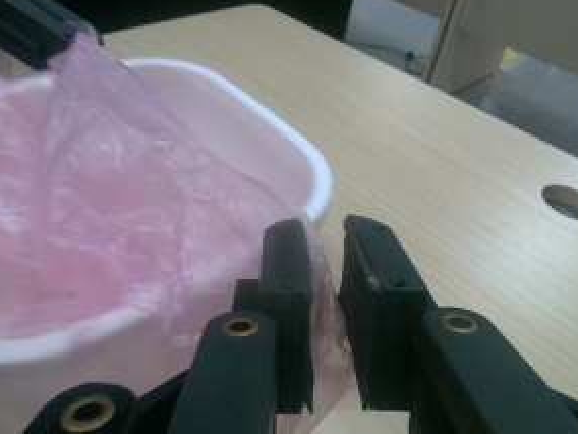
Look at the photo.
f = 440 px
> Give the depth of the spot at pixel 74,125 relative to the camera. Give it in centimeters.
16.6 centimeters.
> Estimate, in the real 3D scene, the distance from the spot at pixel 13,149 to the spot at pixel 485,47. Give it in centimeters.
215.8 centimeters.
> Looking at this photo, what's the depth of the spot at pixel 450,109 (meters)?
0.520 meters.
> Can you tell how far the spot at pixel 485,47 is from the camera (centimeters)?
195.6 centimeters.
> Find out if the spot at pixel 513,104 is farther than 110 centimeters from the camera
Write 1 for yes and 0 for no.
1
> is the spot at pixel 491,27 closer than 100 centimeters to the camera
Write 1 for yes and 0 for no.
0
